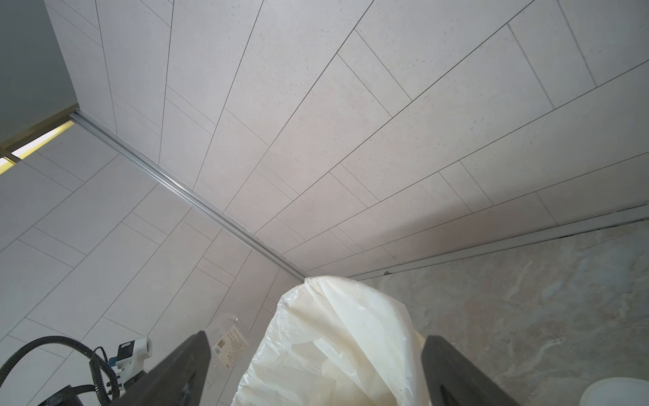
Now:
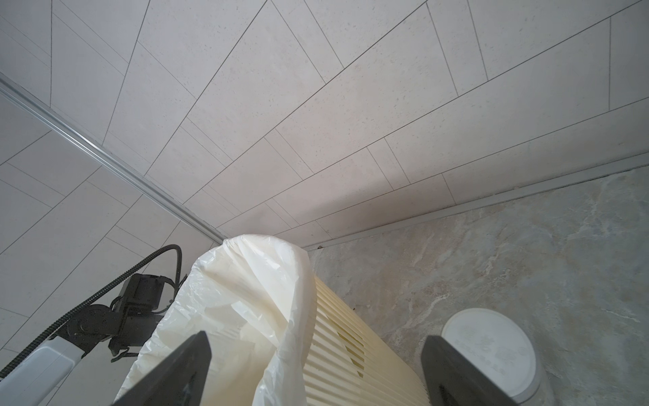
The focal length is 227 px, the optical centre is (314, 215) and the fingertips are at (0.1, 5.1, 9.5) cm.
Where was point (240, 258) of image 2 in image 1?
[321, 297]
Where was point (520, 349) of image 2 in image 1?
out of view
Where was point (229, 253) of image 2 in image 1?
[310, 291]
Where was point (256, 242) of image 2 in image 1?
[341, 285]
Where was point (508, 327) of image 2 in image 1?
out of view
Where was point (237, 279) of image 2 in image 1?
[317, 315]
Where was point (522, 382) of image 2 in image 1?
out of view
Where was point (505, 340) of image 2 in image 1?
out of view
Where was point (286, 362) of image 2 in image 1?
out of view
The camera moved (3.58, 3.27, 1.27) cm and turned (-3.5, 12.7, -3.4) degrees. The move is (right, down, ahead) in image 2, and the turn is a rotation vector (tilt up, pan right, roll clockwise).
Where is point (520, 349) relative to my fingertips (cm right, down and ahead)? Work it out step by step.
In image 1: out of view, so can't triangulate
Depth ≈ 17.2 cm
Right of the camera ≈ 15.6 cm
Down from the camera ≈ 9.5 cm
From the fingertips = (right, down, depth) - fingertips = (15.6, 9.5, 17.2) - (0.1, 5.1, 9.5) = (15.5, 4.4, 7.7) cm
Between the fingers? no
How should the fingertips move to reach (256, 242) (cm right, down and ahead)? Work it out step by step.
In image 1: (341, 285)
Lens distortion: small
Corrected for the turn = (341, 285) rotated by (3.5, -12.7, 3.4) degrees = (287, 270)
Shift in x = 287 - 256 = 31 px
Pixels from centre = 287 - 314 = -27 px
Depth = (focal length × move right - pixels from centre × move ahead) / shift = (227 × 3.58 - (-27) × 1.27) / 31 = (812.66 - (-34.29)) / 31 = 846.95 / 31 = 27.3 cm
Right of the camera ≈ -7.1 cm
Down from the camera ≈ 3.0 cm
From the fingertips = (right, down, depth) - fingertips = (-7.1, 3.0, 27.3) - (0.1, 5.1, 9.5) = (-7.2, -2.1, 17.8) cm
Between the fingers? no
